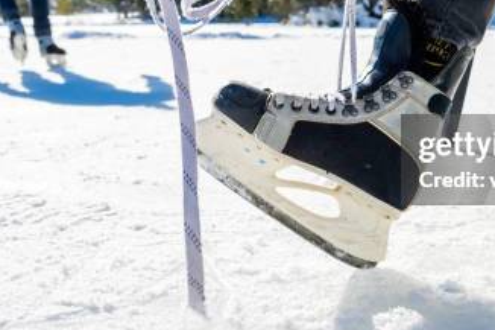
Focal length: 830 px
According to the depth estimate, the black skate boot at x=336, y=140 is 94.9 cm from the camera.
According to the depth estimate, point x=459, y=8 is 103.5 cm from the camera.
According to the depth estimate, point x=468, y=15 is 104.0 cm from the camera.
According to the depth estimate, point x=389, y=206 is 94.3 cm from the camera.
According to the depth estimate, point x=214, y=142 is 94.5 cm from the camera.
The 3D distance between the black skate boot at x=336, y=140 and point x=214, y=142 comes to 13.8 cm.
